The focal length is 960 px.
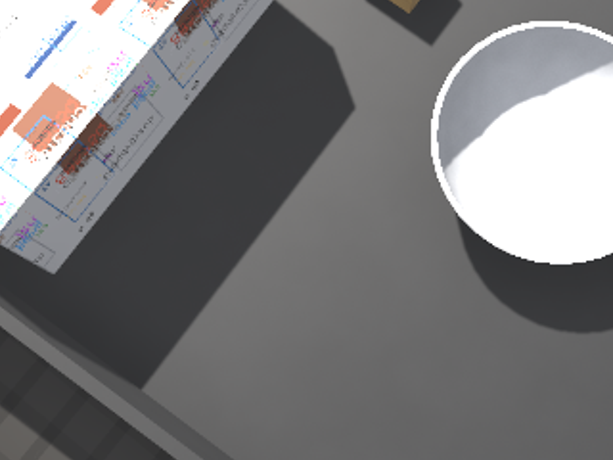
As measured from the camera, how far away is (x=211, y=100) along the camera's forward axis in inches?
20.89

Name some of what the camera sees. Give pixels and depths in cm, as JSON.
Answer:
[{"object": "box", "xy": [48, 18], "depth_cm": 45.6}, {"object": "bowl", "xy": [546, 140], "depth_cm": 51.8}]

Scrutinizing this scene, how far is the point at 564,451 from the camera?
1.620 feet

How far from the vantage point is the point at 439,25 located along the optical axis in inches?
21.05

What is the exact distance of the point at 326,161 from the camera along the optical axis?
1.717 feet

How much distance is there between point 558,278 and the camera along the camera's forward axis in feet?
1.670

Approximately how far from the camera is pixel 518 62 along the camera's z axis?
1.683 ft
